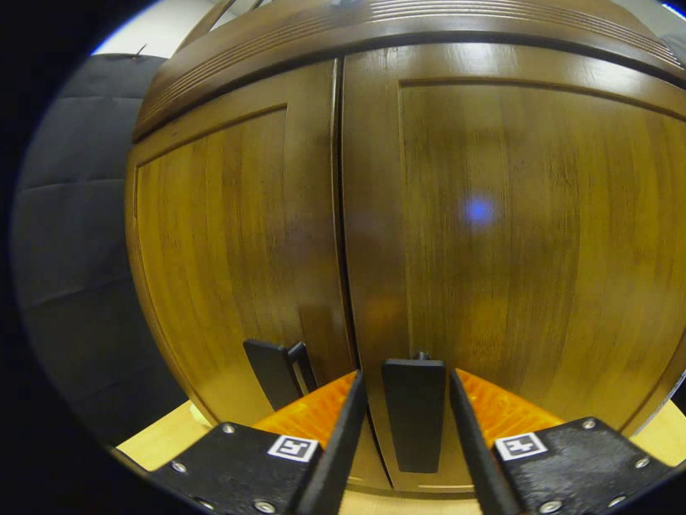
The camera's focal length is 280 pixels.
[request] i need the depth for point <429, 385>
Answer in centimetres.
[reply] Approx. 11.6 cm.
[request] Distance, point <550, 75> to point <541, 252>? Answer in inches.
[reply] Approx. 4.3 in.
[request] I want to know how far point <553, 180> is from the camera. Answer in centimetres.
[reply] Approx. 9.2 cm.
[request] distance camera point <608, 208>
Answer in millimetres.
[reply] Approx. 82 mm.
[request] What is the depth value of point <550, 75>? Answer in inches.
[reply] Approx. 2.9 in.
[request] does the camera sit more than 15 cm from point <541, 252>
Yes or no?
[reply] No.
